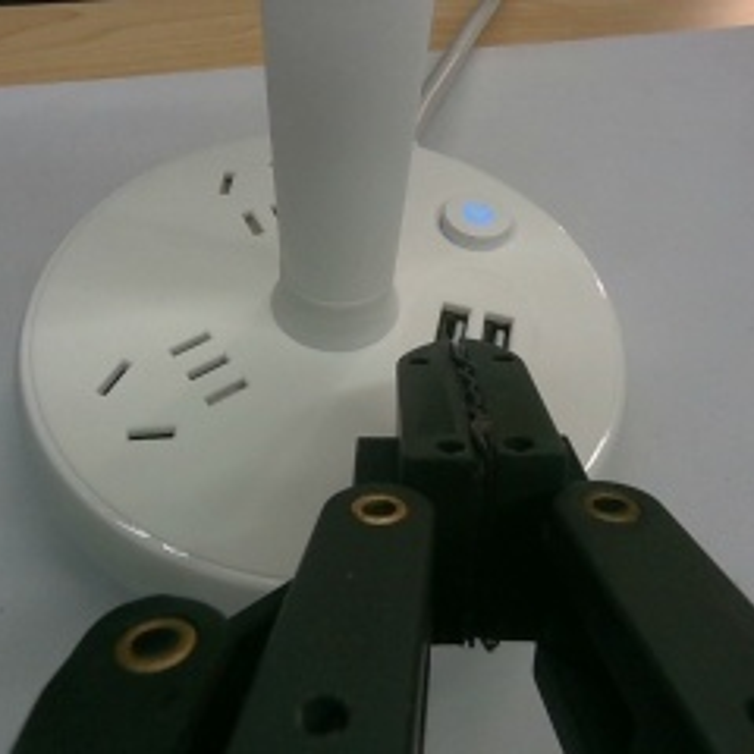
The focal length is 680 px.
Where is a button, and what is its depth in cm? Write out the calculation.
Pixel: (475, 218)
Edges: (441, 224), (513, 224)
Span in the image = 513 - 441 = 72 px
Real span ~ 1.6 cm
Depth = focal length * real span / span in the image = 680 * 1.6 / 72 = 15.1 cm
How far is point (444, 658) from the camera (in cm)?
12.4
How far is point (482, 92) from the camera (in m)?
0.240
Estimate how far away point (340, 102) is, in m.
0.089
